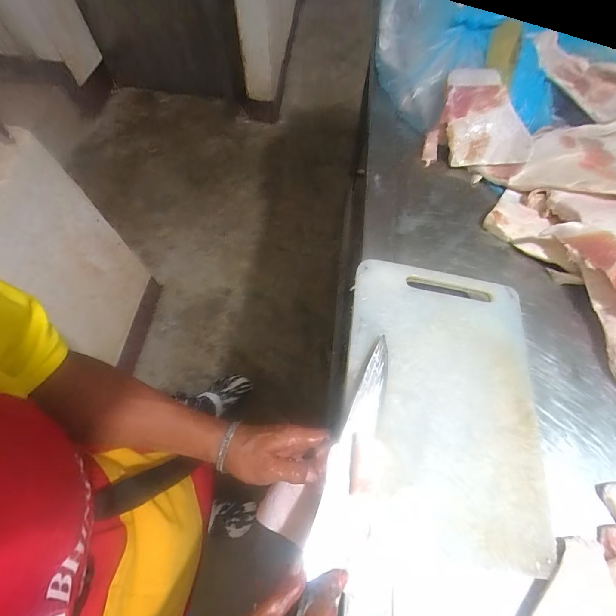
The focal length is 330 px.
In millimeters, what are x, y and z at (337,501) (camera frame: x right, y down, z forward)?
(31, 203, 341)

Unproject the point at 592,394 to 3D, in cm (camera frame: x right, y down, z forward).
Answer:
(36.8, 11.2, 42.2)

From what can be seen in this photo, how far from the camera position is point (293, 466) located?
34.1 centimetres

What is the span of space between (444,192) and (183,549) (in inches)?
26.54

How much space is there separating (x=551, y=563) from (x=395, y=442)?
0.193 metres

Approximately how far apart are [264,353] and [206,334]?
0.251m

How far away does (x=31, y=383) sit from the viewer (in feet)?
0.926

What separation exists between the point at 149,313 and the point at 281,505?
1166 millimetres

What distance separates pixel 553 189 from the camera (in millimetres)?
519

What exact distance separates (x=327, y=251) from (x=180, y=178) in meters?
0.744

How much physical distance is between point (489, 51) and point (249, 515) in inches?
49.45

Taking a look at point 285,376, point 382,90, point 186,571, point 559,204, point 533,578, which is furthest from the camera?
point 285,376

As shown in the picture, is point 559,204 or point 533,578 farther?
point 559,204

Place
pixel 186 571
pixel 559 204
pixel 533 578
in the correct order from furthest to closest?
pixel 559 204
pixel 186 571
pixel 533 578

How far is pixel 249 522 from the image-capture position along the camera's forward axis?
38.95 inches

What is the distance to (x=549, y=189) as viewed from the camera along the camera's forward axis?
20.55 inches

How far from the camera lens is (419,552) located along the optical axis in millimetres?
338

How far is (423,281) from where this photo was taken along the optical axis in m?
0.469

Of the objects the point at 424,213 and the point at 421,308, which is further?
the point at 424,213

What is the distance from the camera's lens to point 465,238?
533mm

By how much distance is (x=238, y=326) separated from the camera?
1.291 m

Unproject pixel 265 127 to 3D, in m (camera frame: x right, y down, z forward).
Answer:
(-0.228, -0.960, 1.734)
